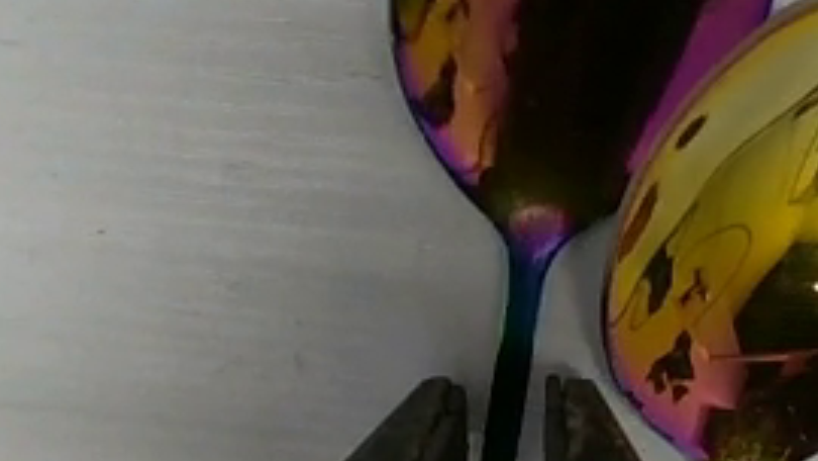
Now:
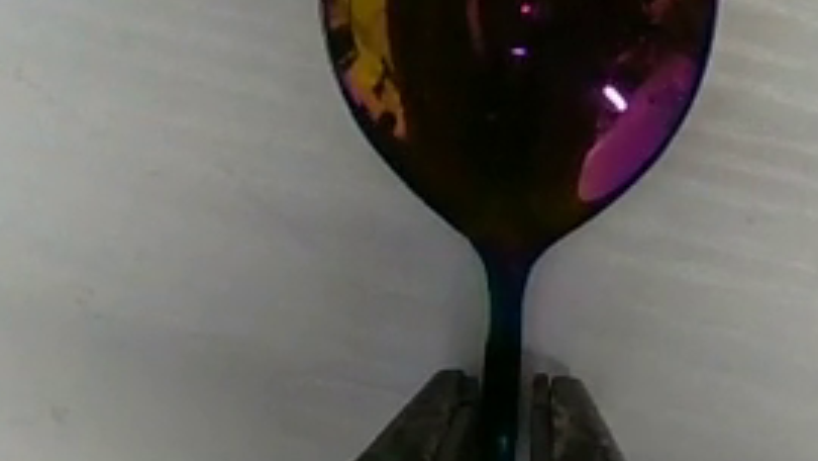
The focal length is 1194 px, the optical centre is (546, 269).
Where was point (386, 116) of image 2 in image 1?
moved
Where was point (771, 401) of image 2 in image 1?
out of view
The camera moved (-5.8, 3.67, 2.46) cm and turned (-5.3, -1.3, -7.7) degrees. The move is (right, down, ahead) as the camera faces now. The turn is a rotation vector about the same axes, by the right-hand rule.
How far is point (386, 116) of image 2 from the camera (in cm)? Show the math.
In image 1: it moved, so can't triangulate
Depth ≈ 12.7 cm
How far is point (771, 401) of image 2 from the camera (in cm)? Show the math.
In image 1: out of view, so can't triangulate
Depth ≈ 15.1 cm
